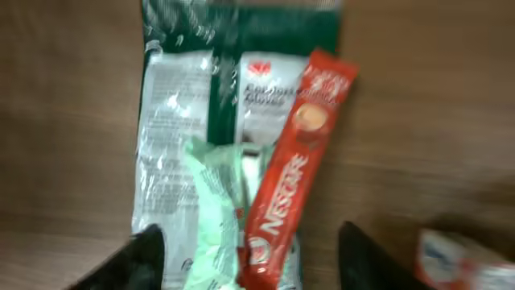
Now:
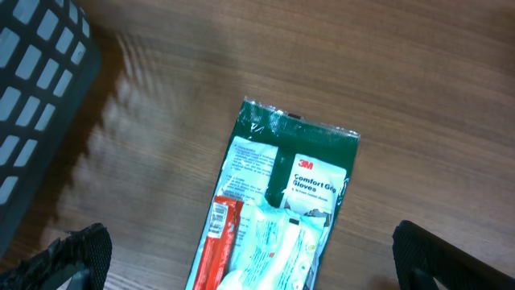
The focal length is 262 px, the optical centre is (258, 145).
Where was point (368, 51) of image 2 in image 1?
out of view
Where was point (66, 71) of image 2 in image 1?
out of view
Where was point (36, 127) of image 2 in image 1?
out of view
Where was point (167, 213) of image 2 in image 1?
[86, 181]
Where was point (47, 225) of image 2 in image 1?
out of view
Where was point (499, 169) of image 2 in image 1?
out of view
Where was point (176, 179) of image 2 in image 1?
[85, 132]
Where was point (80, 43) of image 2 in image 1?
out of view
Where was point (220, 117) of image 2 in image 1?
[124, 29]
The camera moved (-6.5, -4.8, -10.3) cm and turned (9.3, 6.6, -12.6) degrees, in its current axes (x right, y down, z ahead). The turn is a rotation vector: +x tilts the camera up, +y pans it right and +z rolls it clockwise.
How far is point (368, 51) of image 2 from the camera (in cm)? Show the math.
Same point in image 1: out of view, so can't triangulate
Estimated depth ≈ 32.8 cm
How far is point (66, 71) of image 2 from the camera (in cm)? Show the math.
Same point in image 1: out of view, so can't triangulate
Estimated depth ≈ 25.1 cm
